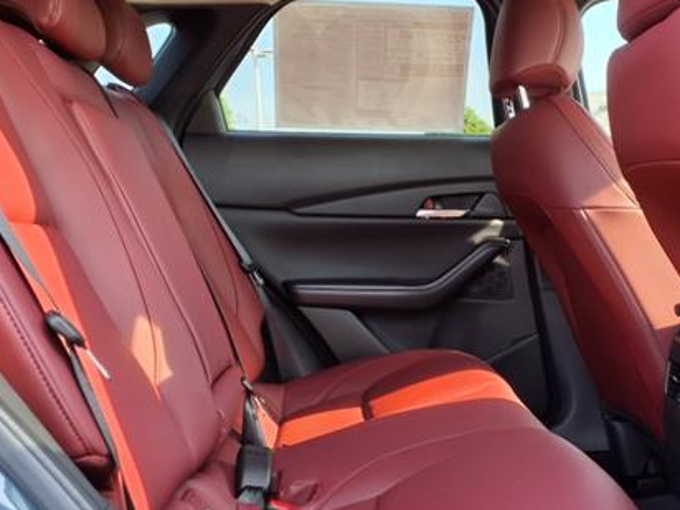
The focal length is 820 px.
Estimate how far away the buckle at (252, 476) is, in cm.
102.0
